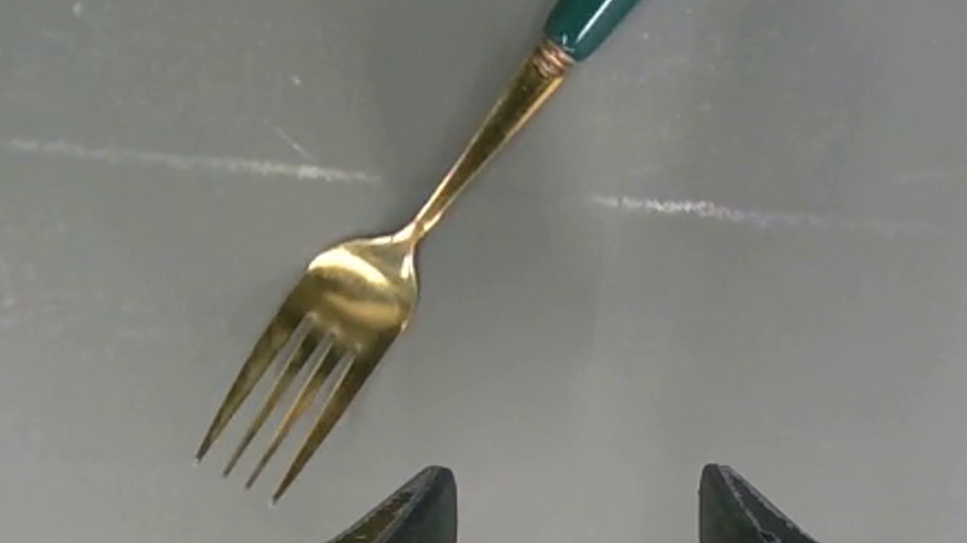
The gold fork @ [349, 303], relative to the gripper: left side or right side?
left
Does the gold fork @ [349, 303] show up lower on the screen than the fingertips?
no
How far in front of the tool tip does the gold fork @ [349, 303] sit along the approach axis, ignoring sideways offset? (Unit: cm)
4.9
